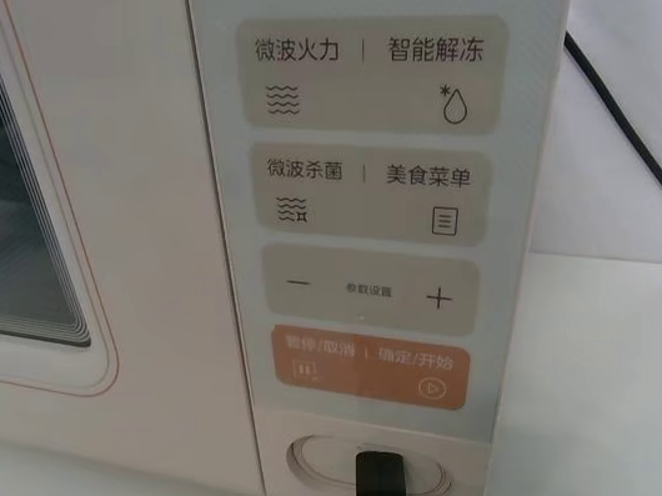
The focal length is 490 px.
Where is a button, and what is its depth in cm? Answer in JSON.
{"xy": [397, 291], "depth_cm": 13.1}
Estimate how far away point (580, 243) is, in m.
0.417
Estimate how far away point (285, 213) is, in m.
0.127
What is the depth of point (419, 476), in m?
0.169
